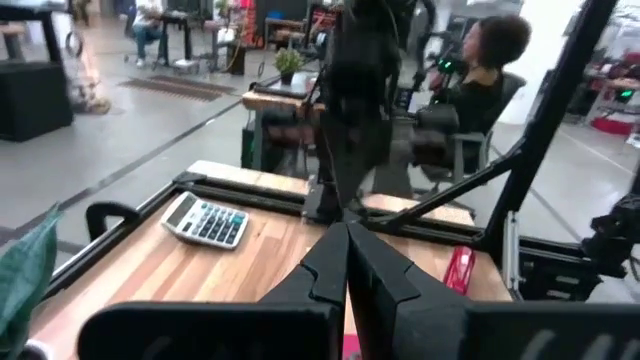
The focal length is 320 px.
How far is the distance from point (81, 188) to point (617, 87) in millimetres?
6702

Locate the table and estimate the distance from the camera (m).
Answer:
(270, 260), 0.614 m

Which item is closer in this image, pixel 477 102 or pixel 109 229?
pixel 109 229

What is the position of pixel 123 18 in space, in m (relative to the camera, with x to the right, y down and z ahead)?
(-3.404, -2.816, 5.490)

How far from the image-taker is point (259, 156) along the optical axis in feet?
6.63

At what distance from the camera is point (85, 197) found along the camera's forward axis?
2.20 meters

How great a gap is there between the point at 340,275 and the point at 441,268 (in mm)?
656

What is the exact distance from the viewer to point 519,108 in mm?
4601

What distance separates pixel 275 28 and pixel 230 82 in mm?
1156

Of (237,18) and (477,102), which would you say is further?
(237,18)

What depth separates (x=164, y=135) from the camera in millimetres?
3302

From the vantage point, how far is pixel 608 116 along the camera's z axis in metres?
4.97

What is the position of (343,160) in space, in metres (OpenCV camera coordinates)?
(0.022, -0.022, 0.325)

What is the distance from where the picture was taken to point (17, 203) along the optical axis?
204.7 centimetres

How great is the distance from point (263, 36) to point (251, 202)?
17.069 ft

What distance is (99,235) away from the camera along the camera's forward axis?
2.080 feet

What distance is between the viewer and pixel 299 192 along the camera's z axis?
32.58 inches

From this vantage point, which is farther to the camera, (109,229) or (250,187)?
(250,187)
